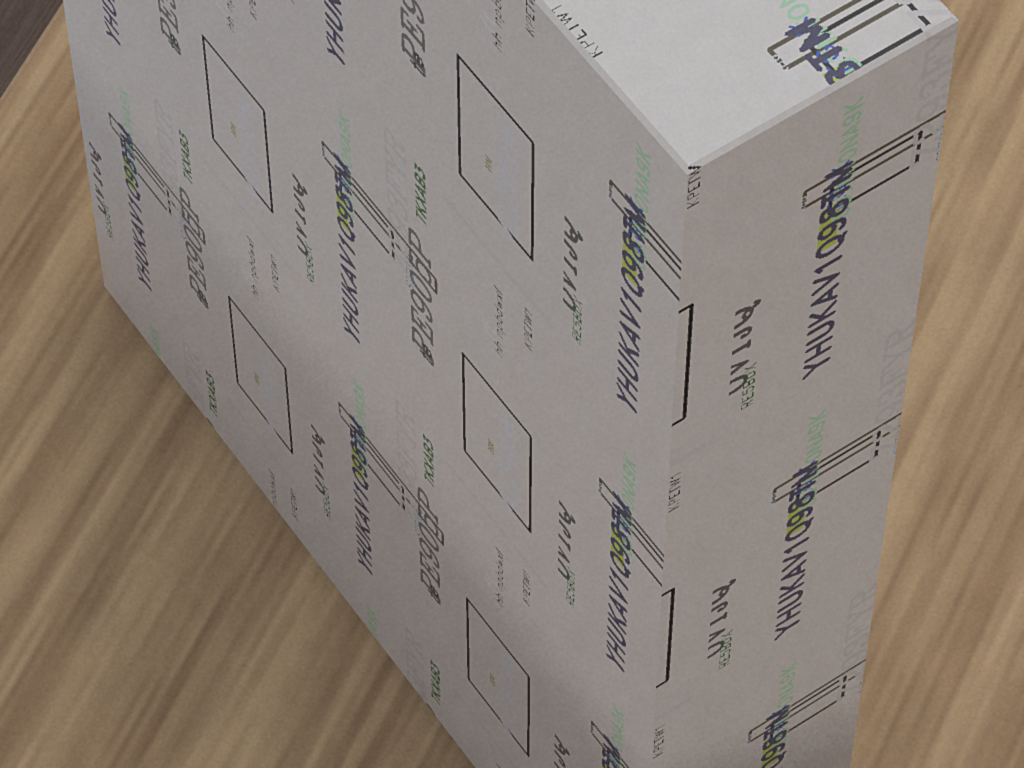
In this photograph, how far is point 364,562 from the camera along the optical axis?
2.819 ft

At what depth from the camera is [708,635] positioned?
2.407 feet

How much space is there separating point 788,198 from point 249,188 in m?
0.19

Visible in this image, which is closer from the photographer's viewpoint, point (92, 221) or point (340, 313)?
point (340, 313)

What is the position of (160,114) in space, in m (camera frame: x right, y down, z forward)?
(-0.070, -0.053, 0.825)

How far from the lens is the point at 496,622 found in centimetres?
80.0

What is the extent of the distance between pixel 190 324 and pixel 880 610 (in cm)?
15.9

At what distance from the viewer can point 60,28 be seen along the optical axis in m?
0.97

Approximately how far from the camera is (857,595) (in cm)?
76.1

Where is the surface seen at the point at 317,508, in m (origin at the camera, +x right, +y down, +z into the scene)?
(-0.041, 0.026, 0.870)

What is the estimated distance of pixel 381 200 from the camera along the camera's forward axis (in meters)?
0.73

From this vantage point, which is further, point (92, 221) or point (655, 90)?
point (92, 221)

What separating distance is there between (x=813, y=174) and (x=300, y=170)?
159 millimetres

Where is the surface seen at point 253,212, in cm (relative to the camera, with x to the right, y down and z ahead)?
(-5.0, -3.3, 80.4)

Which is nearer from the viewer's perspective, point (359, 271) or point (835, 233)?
point (835, 233)

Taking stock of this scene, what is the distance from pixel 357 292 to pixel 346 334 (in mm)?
21

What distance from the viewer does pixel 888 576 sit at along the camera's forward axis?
35.05 inches

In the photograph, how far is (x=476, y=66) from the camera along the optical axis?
25.97 inches

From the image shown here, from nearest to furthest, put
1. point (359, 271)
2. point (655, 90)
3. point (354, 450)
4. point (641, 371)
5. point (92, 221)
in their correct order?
point (655, 90), point (641, 371), point (359, 271), point (354, 450), point (92, 221)

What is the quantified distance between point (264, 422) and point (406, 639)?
55 millimetres

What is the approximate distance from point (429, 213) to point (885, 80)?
0.12 metres

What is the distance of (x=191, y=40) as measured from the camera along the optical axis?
78.3 centimetres

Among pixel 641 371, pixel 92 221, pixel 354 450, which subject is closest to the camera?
pixel 641 371
